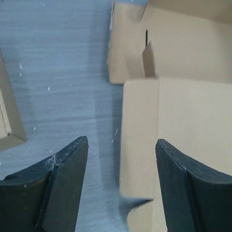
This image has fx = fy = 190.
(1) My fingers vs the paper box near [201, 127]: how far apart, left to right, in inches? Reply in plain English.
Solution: The lateral move that lines the hand up with the paper box near [201, 127] is 4.5 in right.
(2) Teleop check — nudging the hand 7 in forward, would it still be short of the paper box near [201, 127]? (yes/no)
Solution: No
